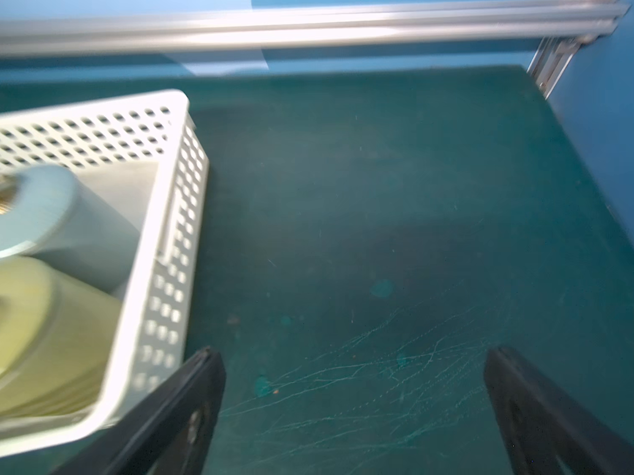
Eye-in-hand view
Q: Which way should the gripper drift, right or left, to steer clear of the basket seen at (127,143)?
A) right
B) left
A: A
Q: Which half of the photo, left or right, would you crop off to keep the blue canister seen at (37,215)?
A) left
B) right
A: B
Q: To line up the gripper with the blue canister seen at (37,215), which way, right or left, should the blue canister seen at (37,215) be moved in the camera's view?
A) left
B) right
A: B
